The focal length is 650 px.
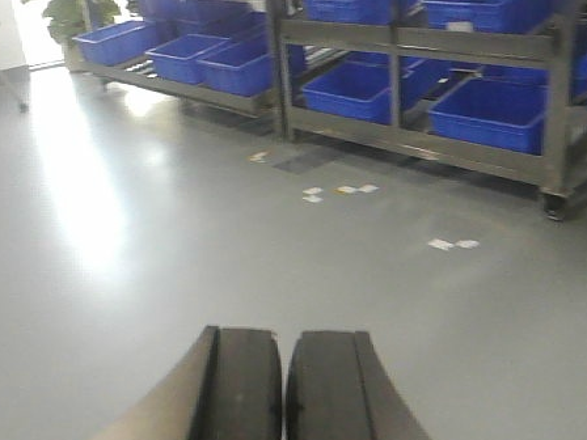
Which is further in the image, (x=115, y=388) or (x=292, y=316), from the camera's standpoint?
(x=292, y=316)

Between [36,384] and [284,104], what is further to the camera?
[284,104]

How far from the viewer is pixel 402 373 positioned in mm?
1539

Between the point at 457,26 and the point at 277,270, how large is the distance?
3.643ft

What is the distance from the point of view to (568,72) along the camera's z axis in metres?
2.048

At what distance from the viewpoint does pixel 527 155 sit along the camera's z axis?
229.9cm

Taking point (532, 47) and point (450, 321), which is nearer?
point (450, 321)

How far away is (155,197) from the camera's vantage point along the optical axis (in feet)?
8.682

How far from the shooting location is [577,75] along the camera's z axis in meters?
2.090

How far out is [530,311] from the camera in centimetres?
173.8

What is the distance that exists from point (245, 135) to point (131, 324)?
1682 mm

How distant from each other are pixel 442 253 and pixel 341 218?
0.417m

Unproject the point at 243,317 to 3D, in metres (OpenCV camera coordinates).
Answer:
(-0.141, 0.271, 1.792)

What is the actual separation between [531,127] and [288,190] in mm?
908

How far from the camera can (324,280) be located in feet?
6.349

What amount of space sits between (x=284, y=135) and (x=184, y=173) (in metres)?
0.599

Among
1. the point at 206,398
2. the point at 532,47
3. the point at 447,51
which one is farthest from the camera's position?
the point at 447,51

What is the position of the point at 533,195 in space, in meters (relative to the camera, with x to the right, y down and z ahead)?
(0.860, -0.087, 2.380)

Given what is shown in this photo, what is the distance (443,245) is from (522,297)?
344 millimetres

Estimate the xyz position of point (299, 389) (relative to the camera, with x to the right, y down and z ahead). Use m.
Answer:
(0.001, 0.025, 0.097)

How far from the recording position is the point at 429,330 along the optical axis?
5.530ft

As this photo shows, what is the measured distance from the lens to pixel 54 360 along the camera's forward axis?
167.0 centimetres

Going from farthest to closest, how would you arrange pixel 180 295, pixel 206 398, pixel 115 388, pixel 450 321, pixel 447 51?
pixel 447 51 → pixel 180 295 → pixel 450 321 → pixel 115 388 → pixel 206 398
